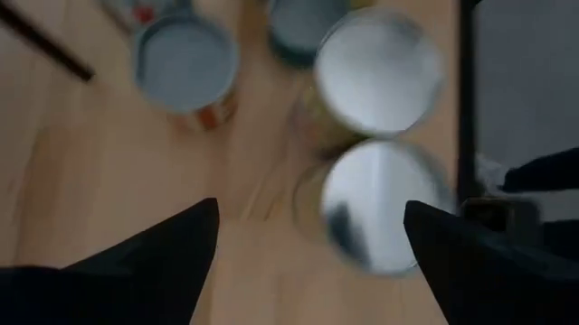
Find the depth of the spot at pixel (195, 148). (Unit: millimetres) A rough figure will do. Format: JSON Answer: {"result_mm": 227}
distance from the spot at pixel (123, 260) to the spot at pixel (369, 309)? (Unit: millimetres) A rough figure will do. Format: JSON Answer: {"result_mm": 218}
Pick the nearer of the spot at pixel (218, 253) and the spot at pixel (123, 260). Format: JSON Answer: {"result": "spot at pixel (123, 260)"}
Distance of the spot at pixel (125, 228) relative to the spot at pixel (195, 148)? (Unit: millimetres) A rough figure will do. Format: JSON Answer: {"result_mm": 77}
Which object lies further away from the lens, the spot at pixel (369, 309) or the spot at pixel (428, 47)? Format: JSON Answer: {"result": "spot at pixel (369, 309)"}
